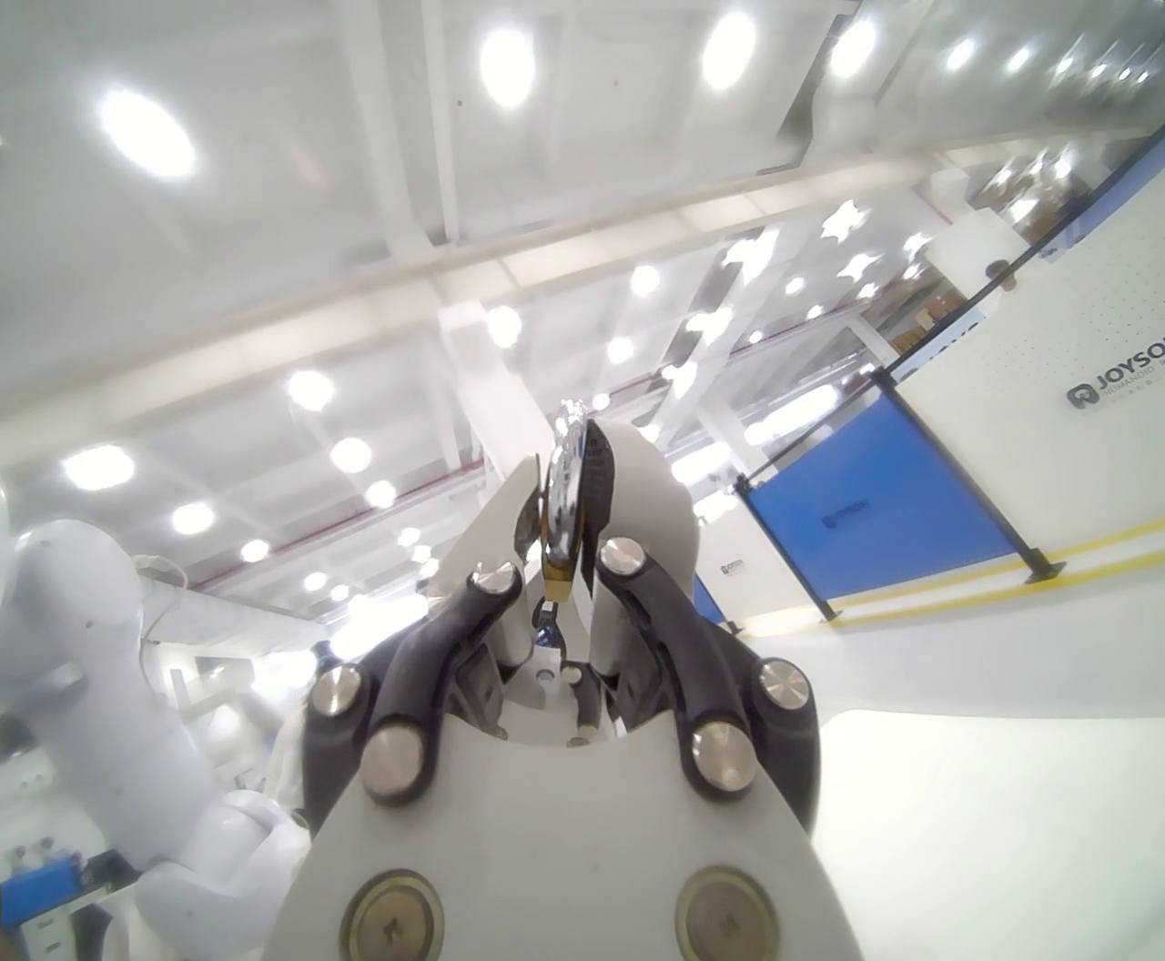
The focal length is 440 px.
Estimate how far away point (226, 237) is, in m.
2.90
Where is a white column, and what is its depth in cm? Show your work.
Position in the image: (503, 415)
Opposite edges: (461, 404), (518, 377)
Size in the image = sqrt((518 - 461)**2 + (404 - 377)**2) = 63 px
Physical size ~ 47.8 cm
Distance = focal length * physical size / size in the image = 440 * 47.8 / 63 = 333.8 cm
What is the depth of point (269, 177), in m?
2.75
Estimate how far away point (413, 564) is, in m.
7.70
